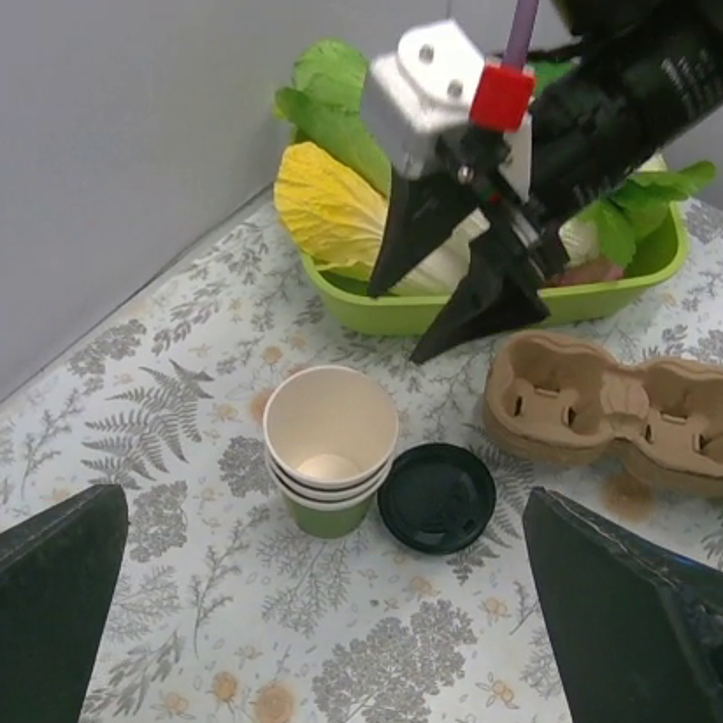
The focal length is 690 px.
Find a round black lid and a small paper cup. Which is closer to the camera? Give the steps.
Round black lid: at (437, 497), depth ≈ 56.4 cm
Small paper cup: at (332, 423), depth ≈ 50.3 cm
Compare the depths: 50.3 < 56.4
Closer: small paper cup
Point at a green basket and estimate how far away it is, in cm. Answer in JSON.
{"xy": [386, 316], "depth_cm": 60.8}
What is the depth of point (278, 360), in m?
0.65
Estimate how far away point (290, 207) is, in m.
0.58
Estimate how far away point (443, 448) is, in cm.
57.1
